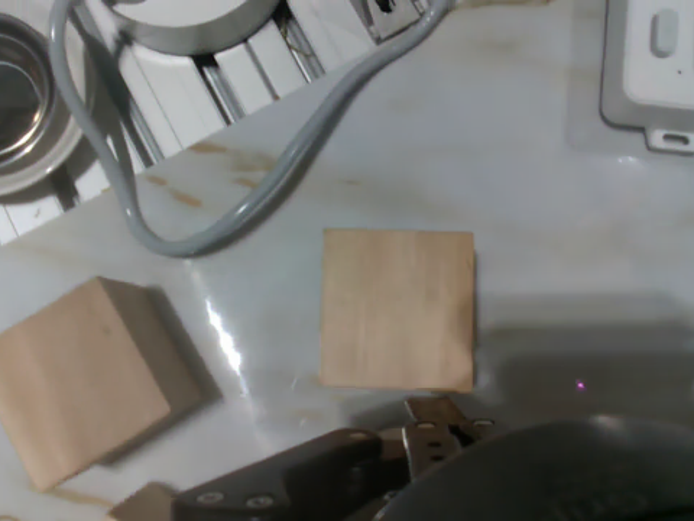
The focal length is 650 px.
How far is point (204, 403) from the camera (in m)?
0.305
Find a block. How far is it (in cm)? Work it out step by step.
Pixel: (398, 274)
Edge pixels: (395, 388), (399, 232)
Size in the image = sqrt((399 - 395)^2 + (388 - 232)^2) = 156 px
Physical size: about 5.9 cm
Distance from the camera = focal length * physical size / size in the image = 650 * 5.9 / 156 = 24.6 cm
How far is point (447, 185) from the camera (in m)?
0.314
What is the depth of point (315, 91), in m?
0.322
